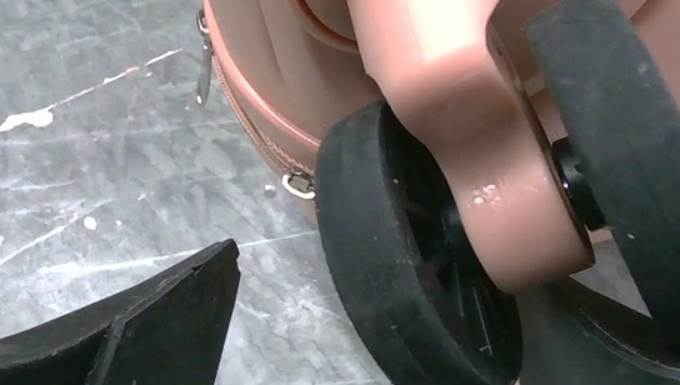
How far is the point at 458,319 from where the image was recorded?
0.283 ft

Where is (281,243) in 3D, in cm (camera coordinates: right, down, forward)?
(-2.9, 2.6, 28.0)

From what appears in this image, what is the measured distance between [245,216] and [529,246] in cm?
22.1

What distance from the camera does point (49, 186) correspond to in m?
0.307

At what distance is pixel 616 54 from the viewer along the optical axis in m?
0.072

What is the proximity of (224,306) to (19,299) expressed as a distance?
0.631ft

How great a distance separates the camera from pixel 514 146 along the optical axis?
3.18 inches

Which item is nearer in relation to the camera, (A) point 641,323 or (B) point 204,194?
(A) point 641,323

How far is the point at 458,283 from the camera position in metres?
0.091

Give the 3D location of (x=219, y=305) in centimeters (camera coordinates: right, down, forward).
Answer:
(-2.9, 2.8, 13.5)

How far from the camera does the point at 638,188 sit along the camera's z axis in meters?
0.069

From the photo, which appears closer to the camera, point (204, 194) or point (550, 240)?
point (550, 240)

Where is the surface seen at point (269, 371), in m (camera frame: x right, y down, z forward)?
(-0.032, 0.083, 0.254)

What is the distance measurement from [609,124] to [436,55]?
2.5 cm

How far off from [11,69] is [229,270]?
0.925ft

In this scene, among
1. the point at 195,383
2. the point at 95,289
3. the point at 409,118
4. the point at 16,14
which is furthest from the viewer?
the point at 16,14

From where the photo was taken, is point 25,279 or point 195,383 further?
point 25,279

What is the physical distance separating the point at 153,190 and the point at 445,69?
0.834 feet

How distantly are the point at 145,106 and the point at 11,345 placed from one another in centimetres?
26.0

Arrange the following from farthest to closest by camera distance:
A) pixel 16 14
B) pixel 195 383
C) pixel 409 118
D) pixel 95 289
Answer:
pixel 16 14 > pixel 95 289 > pixel 195 383 > pixel 409 118

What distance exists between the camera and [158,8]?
358 mm

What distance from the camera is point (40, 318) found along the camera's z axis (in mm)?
275

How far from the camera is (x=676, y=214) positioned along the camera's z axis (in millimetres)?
68
